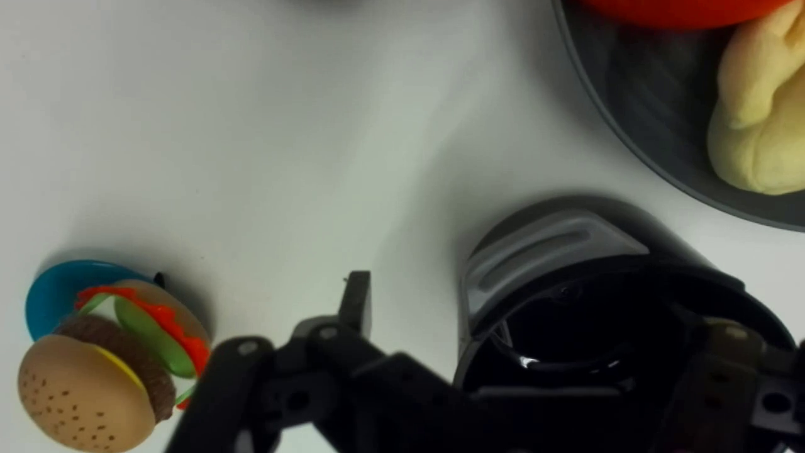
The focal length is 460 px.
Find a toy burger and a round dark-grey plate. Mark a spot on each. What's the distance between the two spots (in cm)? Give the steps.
Toy burger: at (110, 372), depth ~ 19.4 cm
Round dark-grey plate: at (646, 70), depth ~ 18.2 cm
Difference across the image ~ 25.1 cm
Depth difference = 19.4 - 18.2 = 1.2 cm
Total distance = sqrt(difference across the image**2 + depth difference**2) = sqrt(25.1**2 + 1.2**2) = 25.1 cm
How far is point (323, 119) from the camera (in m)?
0.208
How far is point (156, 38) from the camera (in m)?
0.199
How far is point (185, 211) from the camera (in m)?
0.232
